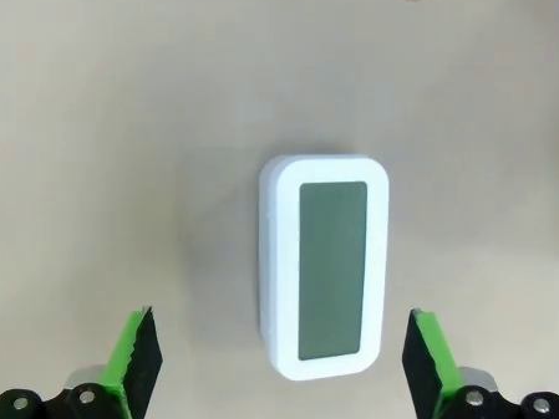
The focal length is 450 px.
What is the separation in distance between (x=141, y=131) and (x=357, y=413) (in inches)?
10.67

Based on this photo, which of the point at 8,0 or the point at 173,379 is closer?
the point at 8,0

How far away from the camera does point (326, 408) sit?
331mm

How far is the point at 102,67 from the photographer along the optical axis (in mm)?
252

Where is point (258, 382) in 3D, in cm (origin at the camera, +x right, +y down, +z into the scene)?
(-1.4, 12.6, 31.3)

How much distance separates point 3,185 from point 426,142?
288mm

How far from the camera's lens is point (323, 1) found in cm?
27.7

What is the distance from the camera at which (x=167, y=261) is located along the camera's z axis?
0.926ft

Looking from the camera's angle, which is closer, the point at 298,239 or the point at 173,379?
the point at 298,239

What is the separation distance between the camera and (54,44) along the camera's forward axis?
0.791 ft

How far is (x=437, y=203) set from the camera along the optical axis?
0.322m

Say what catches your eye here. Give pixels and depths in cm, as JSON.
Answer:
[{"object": "clock", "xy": [324, 265], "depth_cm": 25.7}]

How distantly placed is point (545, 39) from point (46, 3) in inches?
15.30

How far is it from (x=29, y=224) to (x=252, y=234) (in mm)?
145

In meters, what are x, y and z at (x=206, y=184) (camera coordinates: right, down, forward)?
(-0.046, -0.015, 0.280)

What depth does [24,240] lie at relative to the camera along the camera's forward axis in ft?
0.843

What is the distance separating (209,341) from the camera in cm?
29.8

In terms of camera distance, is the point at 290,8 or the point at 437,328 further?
the point at 290,8
